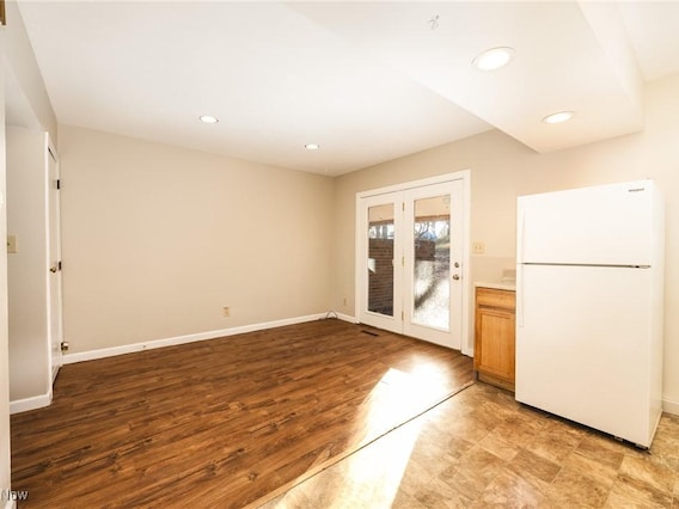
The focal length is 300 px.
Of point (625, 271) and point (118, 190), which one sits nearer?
point (625, 271)

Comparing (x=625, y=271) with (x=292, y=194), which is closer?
(x=625, y=271)

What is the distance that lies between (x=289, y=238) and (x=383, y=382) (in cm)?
282

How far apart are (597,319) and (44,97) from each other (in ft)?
14.4

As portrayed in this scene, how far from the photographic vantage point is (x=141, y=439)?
6.28ft

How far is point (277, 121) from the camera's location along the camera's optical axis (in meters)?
3.04

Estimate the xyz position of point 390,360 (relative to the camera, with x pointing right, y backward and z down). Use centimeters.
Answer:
(56, -325, 115)

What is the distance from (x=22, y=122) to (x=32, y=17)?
78 centimetres

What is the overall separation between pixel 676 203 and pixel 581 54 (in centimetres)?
158

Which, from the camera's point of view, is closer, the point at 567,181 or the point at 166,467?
the point at 166,467

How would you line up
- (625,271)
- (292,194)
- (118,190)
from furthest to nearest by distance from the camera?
(292,194) → (118,190) → (625,271)

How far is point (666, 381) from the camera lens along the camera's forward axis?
7.16 ft

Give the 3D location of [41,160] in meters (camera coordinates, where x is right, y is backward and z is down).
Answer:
(-2.24, -2.29, -0.70)

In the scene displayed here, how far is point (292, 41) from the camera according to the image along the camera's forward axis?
6.15 feet

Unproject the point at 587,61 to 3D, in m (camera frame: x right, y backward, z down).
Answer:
(1.25, -1.49, -0.97)

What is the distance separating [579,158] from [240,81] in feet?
9.64

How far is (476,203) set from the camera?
3.38 m

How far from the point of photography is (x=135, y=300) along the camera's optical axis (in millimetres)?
3555

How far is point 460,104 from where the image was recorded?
194 cm

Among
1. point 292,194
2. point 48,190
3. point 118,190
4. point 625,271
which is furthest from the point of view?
point 292,194

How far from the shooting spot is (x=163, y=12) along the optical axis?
1681mm

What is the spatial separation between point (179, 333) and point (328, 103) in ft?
10.7

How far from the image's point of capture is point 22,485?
153cm
